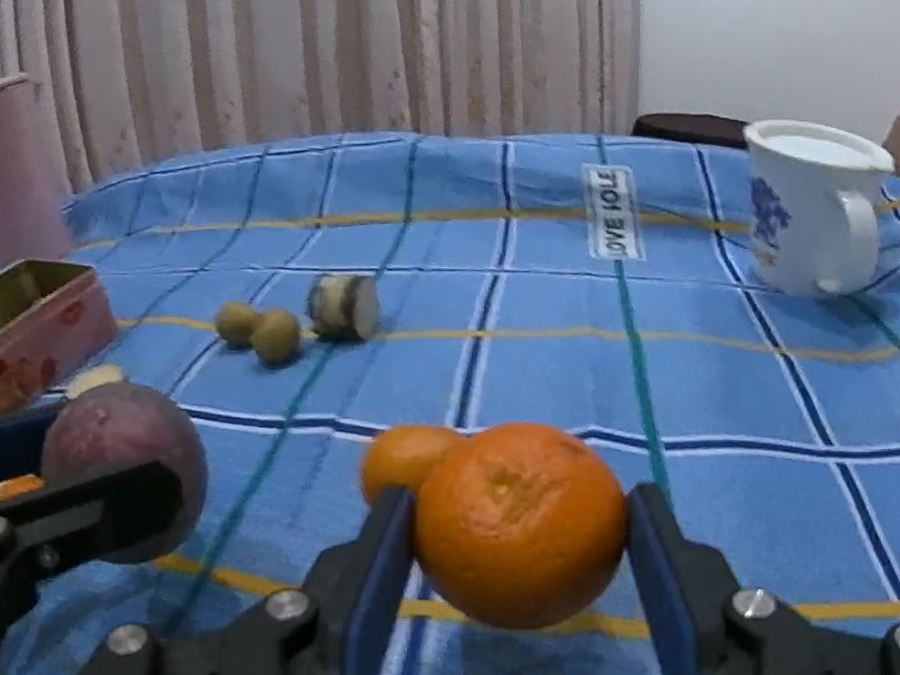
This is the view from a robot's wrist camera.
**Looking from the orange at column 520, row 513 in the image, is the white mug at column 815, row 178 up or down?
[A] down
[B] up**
[B] up

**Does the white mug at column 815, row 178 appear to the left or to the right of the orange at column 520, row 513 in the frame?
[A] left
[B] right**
[B] right

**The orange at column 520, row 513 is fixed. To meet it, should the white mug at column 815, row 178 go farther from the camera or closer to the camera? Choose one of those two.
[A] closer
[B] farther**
[A] closer

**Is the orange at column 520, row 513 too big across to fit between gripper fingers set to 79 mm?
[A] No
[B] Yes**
[A] No

